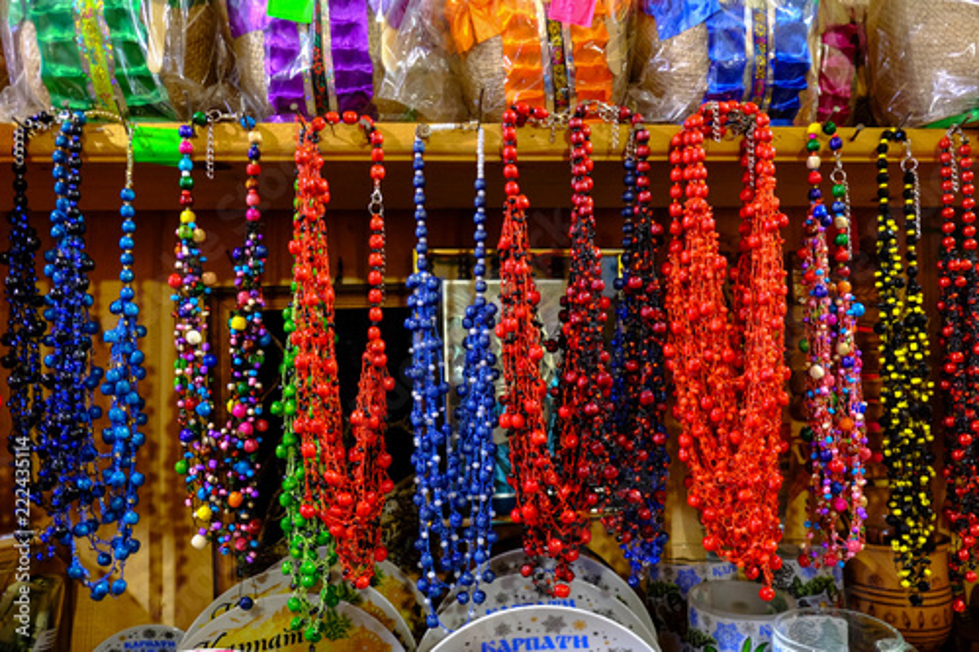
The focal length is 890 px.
Give me the range from the camera to pixel x=155, y=547.
a) 135.4cm b) 16.2cm c) 66.7cm d) 32.8cm
-> c
Give me the range from the camera to pixel x=32, y=63.
a) 90.0cm b) 53.9cm c) 32.3cm d) 150.3cm
-> b
Give me the range from the camera to the blue beaded necklace at x=433, y=433.
a) 182.0cm b) 53.3cm c) 98.5cm d) 336.2cm
-> b
Give me the range from the camera to pixel x=768, y=374.
a) 18.5cm b) 31.3cm c) 52.8cm
-> c
